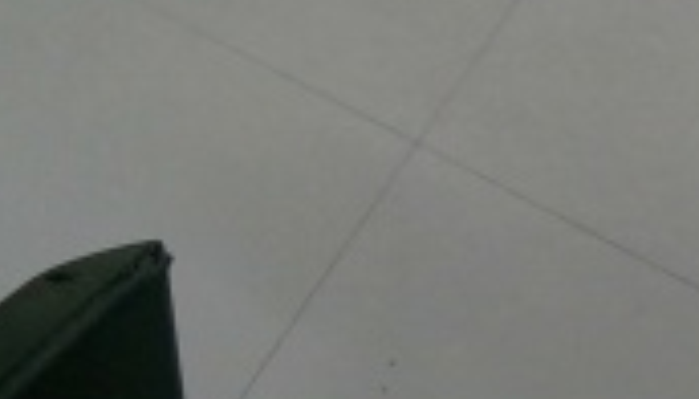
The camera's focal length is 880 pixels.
The estimated depth of point (534,213) from the camera is 19 cm.
Measured from the camera, point (111,356) is 8 cm away.
As the crow flies, point (10,168) to point (493,181) is 12 cm.
Point (34,95) sits 23 cm from the camera.
